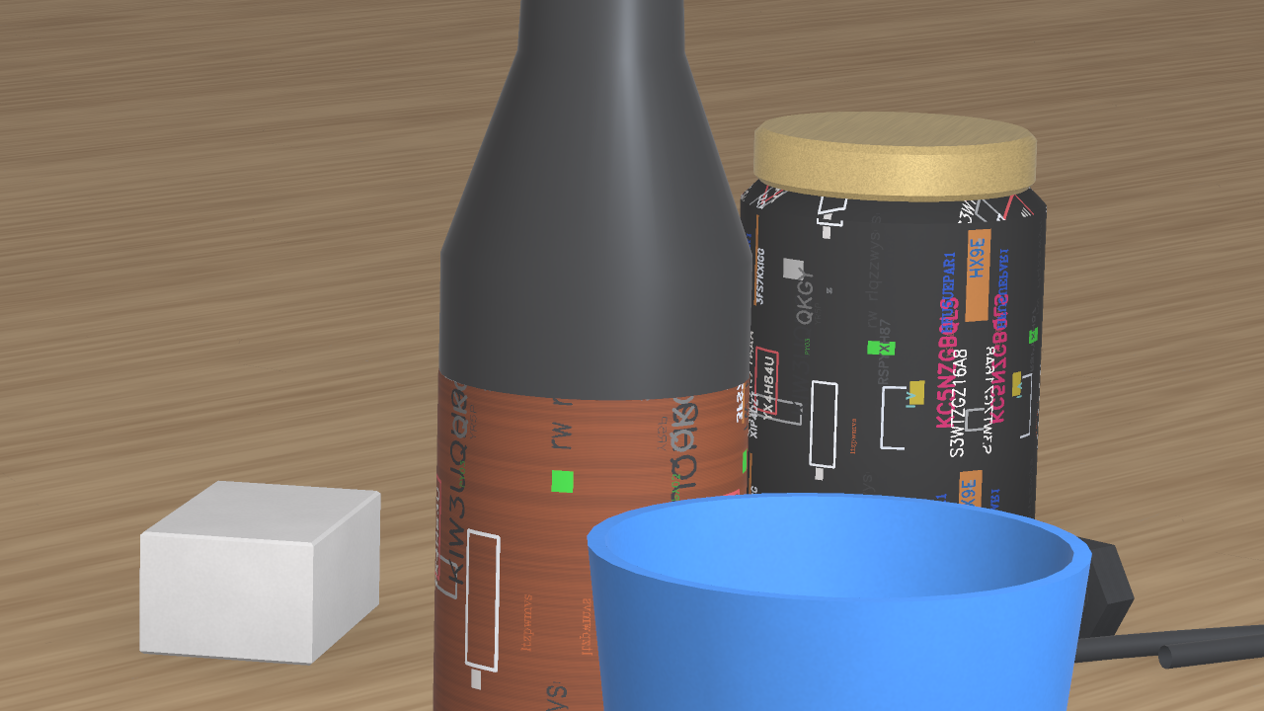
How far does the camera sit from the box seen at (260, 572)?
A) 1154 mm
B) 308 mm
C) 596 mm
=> A)
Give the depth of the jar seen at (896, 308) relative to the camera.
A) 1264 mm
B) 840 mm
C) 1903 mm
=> A)
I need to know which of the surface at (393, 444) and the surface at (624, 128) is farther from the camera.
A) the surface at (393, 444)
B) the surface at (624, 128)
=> A)
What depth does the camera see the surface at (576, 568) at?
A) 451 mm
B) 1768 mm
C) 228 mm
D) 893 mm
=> D)
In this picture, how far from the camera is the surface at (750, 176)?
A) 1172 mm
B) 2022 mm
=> B)
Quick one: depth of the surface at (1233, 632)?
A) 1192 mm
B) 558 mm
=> A)
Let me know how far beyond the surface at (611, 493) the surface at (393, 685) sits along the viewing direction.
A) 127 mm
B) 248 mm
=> B)
